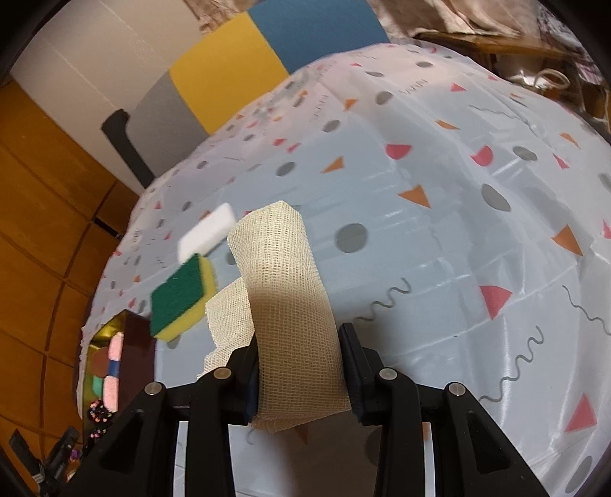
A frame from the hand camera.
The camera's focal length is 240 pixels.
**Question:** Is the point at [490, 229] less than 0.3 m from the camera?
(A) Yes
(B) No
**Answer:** (A) Yes

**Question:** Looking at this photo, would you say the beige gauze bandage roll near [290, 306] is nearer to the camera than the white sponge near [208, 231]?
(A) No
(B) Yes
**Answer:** (B) Yes

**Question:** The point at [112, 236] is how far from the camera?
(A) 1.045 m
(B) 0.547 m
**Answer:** (A) 1.045 m

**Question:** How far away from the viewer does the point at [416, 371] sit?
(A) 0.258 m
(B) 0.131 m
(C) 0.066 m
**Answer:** (B) 0.131 m

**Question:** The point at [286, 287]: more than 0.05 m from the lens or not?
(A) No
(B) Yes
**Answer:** (B) Yes

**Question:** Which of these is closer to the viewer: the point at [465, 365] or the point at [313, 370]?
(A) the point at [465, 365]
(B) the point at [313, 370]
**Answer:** (B) the point at [313, 370]

